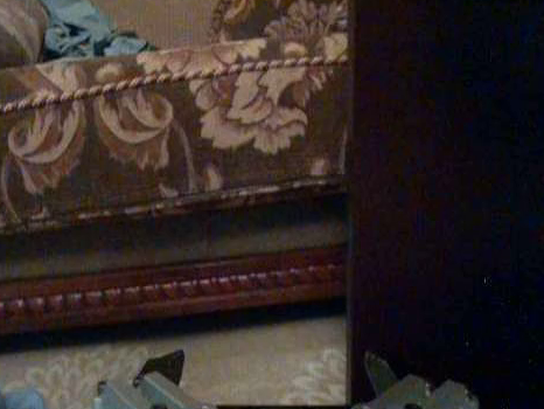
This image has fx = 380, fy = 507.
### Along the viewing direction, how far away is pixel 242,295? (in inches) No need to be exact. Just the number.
31

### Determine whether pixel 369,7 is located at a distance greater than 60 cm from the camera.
No.

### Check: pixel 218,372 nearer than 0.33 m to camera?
No.

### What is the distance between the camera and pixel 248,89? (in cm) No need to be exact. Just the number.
67

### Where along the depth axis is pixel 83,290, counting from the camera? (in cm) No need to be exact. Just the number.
76

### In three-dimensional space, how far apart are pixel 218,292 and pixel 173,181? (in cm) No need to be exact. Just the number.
22

